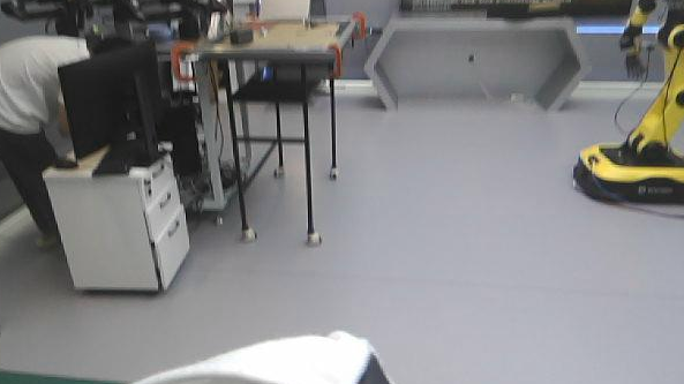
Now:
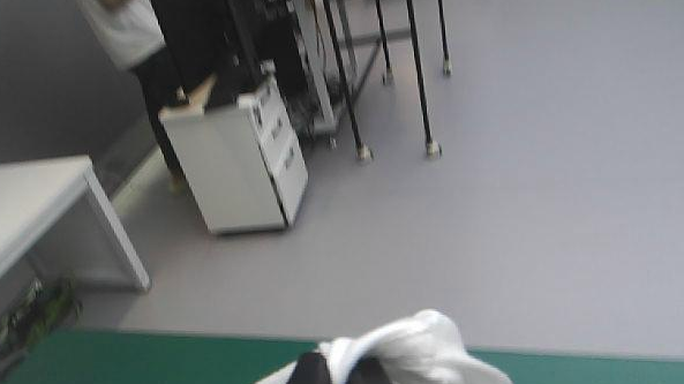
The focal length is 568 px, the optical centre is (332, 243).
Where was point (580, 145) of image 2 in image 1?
[440, 248]
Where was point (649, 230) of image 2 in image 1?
[490, 328]
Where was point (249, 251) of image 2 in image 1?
[117, 314]
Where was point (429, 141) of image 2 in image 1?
[311, 231]
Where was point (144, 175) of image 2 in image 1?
[8, 228]
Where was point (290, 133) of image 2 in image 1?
[178, 206]
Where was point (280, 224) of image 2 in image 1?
[154, 287]
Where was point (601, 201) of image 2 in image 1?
[453, 299]
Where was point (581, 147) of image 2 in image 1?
[440, 249]
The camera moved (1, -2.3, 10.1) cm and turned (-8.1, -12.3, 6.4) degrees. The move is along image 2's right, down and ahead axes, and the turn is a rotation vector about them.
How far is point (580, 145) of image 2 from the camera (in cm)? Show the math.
In image 1: (440, 248)
Lens distortion: small
Without the rotation = (440, 248) rotated by (8.1, 12.3, -6.4) degrees = (571, 144)
Shift in x = 571 − 580 = -9 px, too small to triangulate
Depth ≈ 255.2 cm
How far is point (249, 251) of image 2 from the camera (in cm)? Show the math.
In image 1: (117, 314)
Lens distortion: small
Without the rotation = (117, 314) rotated by (8.1, 12.3, -6.4) degrees = (253, 247)
Shift in x = 253 − 249 = 4 px, too small to triangulate
Depth ≈ 253.6 cm
